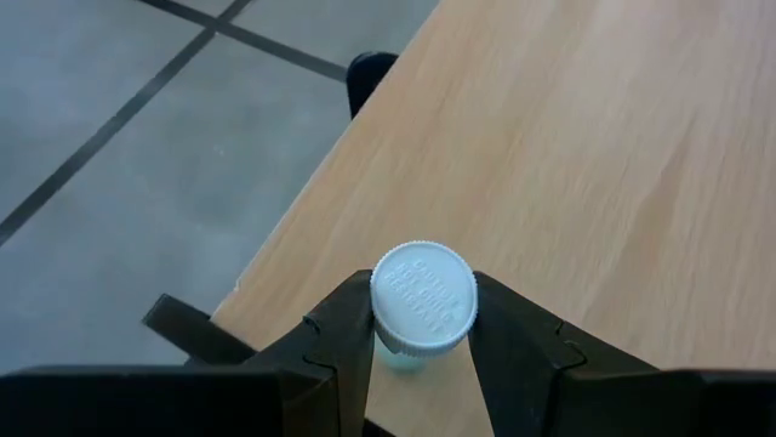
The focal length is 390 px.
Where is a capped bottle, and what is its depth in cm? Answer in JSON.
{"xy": [422, 298], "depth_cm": 9.0}
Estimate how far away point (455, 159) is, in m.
0.170
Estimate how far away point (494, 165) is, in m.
0.167
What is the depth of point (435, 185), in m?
0.165
